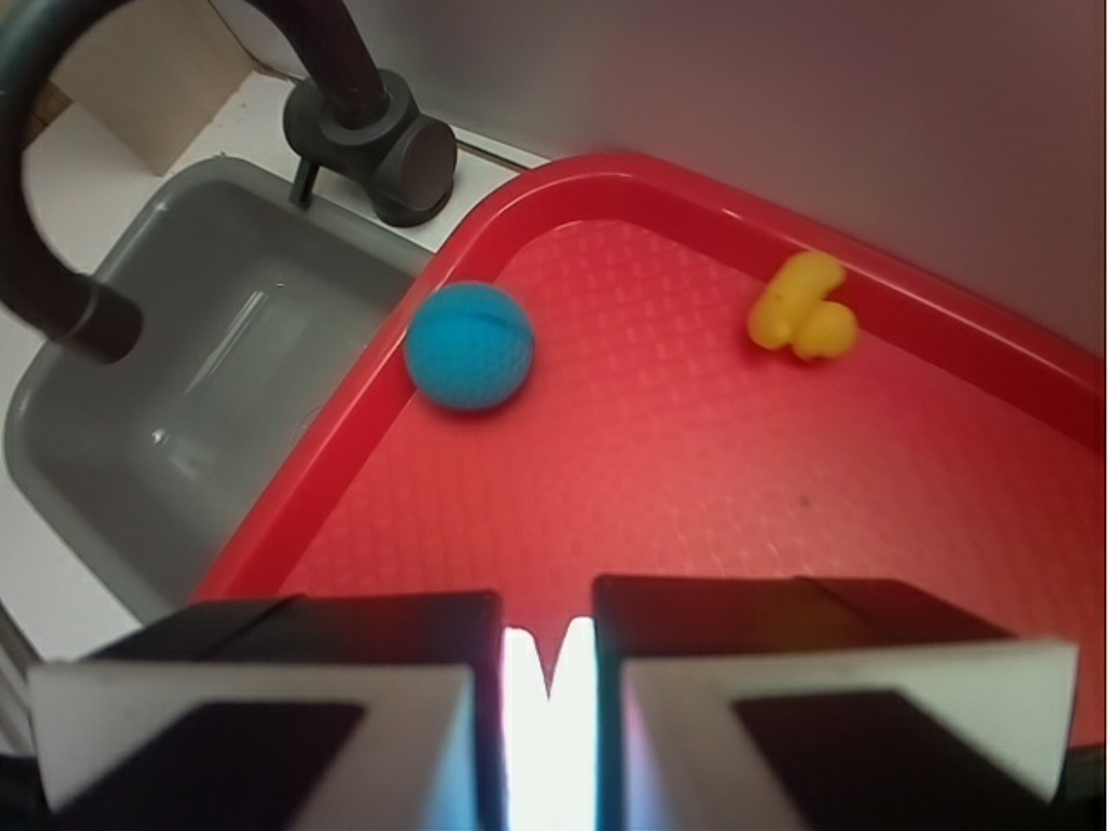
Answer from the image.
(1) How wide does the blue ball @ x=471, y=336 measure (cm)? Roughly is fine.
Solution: ~4 cm.
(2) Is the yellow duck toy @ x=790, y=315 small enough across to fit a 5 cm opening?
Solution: Yes.
